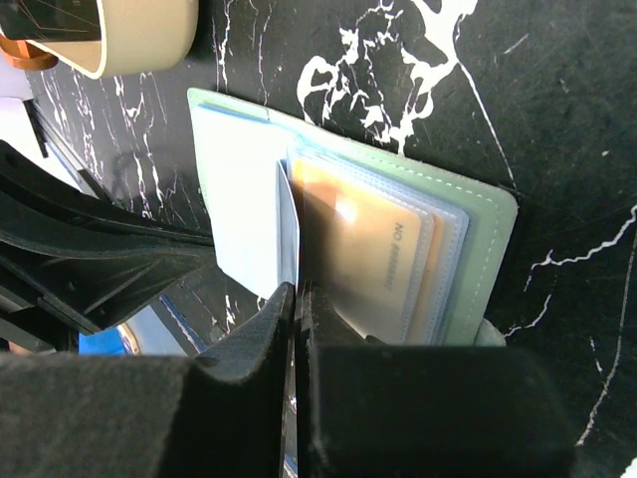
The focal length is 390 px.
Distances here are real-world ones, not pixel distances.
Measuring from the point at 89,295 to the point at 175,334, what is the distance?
9.42 inches

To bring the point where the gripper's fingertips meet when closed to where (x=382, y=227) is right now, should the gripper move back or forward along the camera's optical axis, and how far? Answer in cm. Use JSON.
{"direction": "back", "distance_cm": 2.9}

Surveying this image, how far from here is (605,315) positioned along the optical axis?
0.298ft

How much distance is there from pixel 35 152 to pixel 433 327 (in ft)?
2.408

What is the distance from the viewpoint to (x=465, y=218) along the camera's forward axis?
100 mm

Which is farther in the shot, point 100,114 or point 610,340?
point 100,114

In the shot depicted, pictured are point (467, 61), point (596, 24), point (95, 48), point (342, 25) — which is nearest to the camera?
point (596, 24)

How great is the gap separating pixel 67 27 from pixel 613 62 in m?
0.266

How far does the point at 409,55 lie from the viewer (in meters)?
0.104

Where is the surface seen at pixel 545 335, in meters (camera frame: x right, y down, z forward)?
(0.061, 0.025, 0.104)

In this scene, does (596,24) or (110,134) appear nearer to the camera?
(596,24)

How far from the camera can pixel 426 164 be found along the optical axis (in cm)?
10.9

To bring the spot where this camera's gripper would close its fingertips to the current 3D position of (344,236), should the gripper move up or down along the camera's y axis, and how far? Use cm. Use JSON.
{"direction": "up", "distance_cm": 1.9}

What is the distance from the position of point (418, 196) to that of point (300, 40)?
0.226 ft

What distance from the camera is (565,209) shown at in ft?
0.292

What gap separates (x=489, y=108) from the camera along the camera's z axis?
94mm

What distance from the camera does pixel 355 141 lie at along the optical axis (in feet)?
0.417

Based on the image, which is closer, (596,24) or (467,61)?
(596,24)

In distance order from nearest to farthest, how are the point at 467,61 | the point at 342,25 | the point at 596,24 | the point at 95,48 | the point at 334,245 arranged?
the point at 596,24
the point at 467,61
the point at 342,25
the point at 334,245
the point at 95,48

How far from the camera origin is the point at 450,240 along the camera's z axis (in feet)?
0.345

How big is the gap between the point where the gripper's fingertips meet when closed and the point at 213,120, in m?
0.085

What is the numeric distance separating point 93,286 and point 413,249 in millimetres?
174

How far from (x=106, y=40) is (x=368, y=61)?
3.93 inches

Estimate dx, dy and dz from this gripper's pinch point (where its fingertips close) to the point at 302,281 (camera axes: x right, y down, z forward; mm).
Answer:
(1, -1, 14)

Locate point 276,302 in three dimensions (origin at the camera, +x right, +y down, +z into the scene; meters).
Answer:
(-0.013, 0.018, 0.117)

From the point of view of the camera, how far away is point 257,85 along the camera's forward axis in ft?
0.515

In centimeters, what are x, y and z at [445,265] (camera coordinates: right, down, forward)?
(3.5, 0.6, 10.9)
